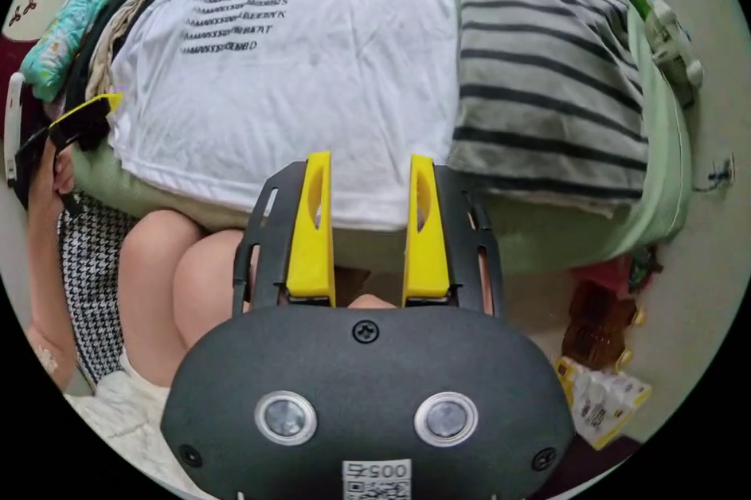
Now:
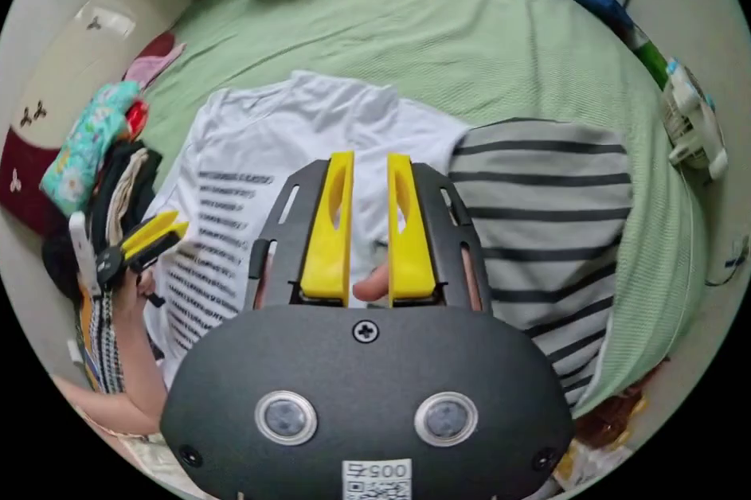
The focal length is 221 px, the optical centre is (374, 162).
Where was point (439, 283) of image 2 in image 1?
on the gripper
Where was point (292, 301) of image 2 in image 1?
on the gripper
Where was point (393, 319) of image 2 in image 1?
on the gripper
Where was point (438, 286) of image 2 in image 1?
on the gripper
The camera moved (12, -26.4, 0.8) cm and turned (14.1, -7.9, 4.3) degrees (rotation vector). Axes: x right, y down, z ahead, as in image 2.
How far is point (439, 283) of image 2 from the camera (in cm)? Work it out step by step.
In image 1: it moves with the camera, so can't triangulate
Depth by eye ≈ 6.1 cm
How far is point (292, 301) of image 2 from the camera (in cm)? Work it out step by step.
In image 1: it moves with the camera, so can't triangulate
Depth by eye ≈ 5.6 cm
